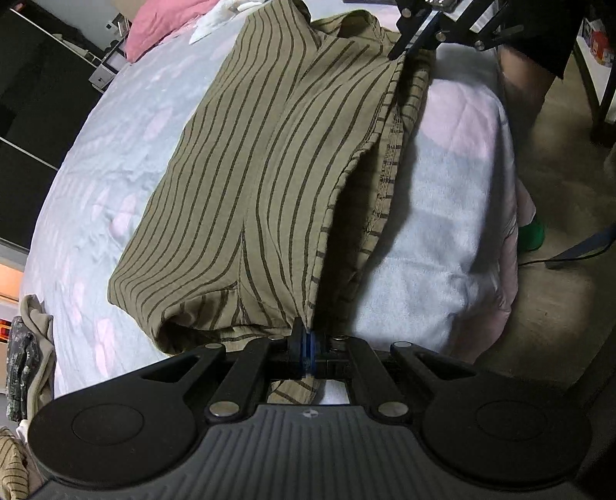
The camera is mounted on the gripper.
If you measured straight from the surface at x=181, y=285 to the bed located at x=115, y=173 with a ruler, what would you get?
417 mm
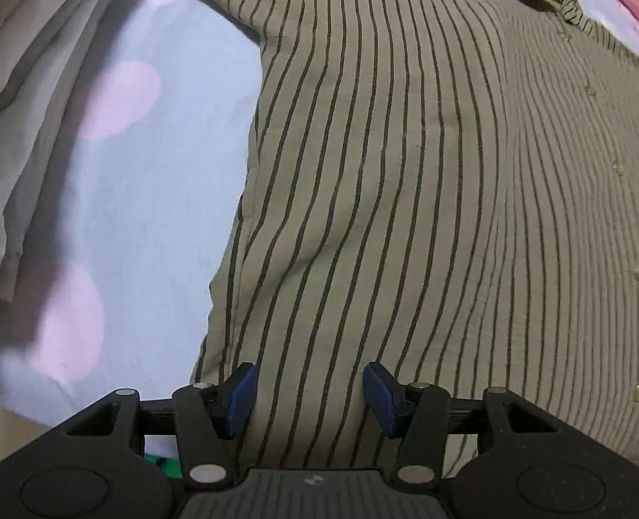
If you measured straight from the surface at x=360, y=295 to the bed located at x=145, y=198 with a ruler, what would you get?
135 mm
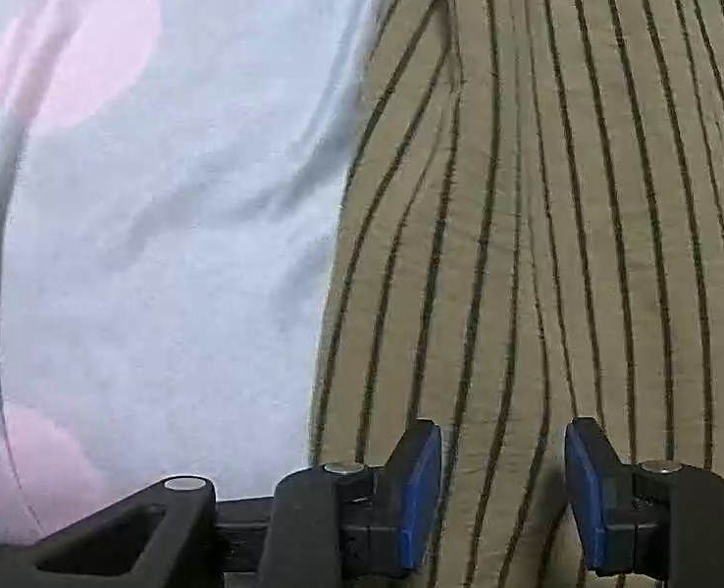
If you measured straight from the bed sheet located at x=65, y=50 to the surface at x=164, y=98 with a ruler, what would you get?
45 mm
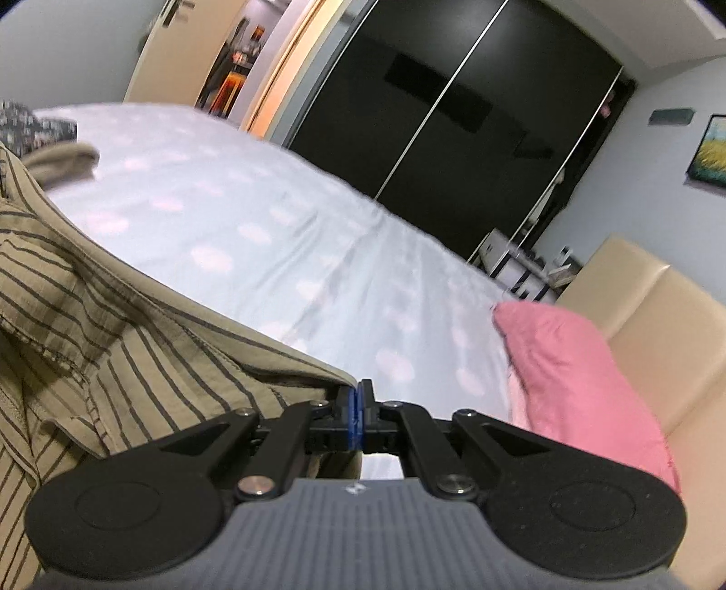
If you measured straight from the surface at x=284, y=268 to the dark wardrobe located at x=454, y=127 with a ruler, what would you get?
1933 mm
